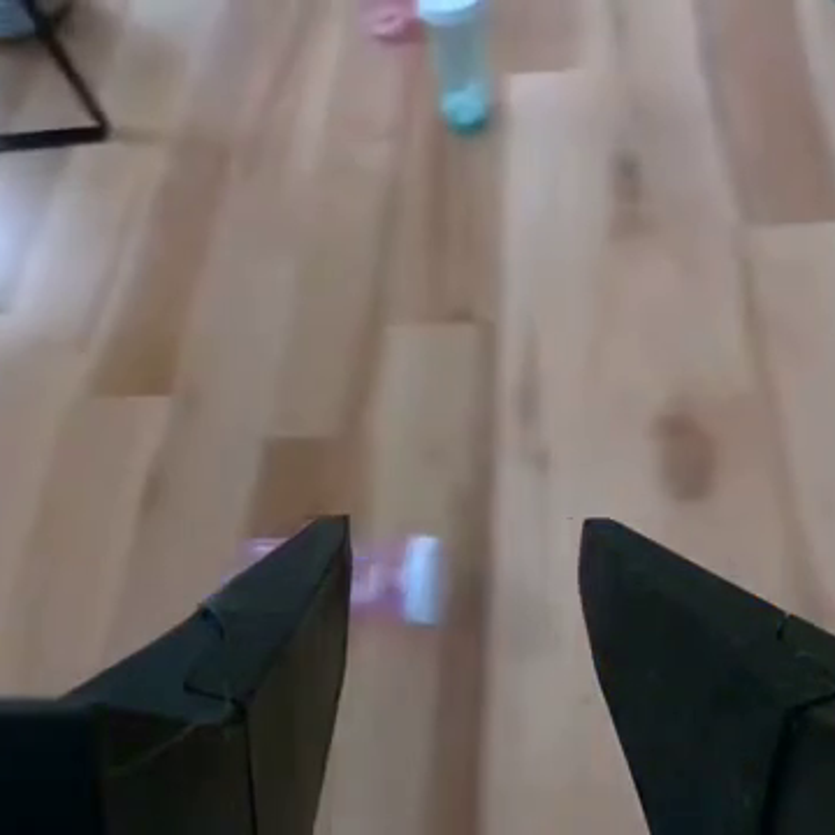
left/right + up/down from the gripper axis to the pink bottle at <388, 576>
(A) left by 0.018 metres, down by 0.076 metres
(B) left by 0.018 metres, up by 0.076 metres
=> A
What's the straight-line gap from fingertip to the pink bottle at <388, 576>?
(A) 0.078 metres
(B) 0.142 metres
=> B
